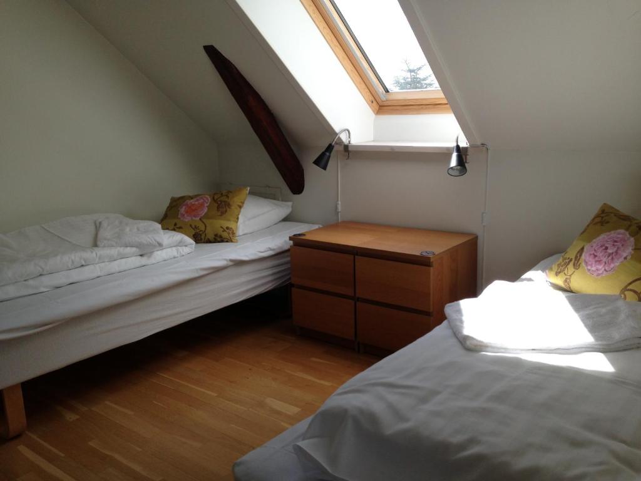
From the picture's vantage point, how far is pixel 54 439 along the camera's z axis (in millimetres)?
2229

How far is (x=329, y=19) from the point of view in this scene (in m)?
3.00

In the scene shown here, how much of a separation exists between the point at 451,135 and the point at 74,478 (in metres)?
2.41

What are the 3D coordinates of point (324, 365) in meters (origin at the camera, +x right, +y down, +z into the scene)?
(0.02, 0.61, 2.82)

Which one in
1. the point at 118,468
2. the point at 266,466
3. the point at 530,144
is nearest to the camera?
the point at 266,466

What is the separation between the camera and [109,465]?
2061mm

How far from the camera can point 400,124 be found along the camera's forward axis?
133 inches

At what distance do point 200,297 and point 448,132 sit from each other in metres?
1.60

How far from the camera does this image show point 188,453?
2.12 m

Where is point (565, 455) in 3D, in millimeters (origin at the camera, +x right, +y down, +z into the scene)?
(505, 442, 1196)

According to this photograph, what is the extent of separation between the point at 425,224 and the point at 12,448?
2.18 metres

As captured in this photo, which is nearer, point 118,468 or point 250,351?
point 118,468

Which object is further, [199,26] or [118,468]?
[199,26]

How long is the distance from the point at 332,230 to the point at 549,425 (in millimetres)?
2024

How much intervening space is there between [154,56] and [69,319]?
1.73 meters

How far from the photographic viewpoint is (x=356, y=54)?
318 cm

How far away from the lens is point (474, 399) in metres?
1.45

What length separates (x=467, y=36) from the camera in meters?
2.26

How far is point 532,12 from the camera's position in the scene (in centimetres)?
204

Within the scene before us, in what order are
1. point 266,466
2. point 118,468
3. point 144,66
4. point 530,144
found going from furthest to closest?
point 144,66 → point 530,144 → point 118,468 → point 266,466

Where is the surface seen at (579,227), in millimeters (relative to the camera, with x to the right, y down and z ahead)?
(1208, -63, 2707)

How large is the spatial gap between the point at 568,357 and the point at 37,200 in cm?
273

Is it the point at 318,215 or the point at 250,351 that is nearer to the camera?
the point at 250,351
